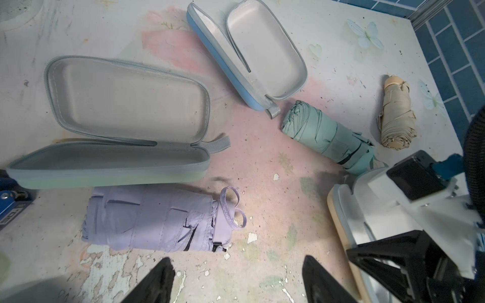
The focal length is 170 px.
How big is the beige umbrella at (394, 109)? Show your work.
Physical size ~ 16.8 cm
Edge pixels: (389, 76), (401, 149)
Size in the image = sqrt((401 - 389)**2 + (149 - 76)**2) = 74 px
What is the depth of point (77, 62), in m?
0.230
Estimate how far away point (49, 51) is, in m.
0.224
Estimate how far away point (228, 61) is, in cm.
24.6
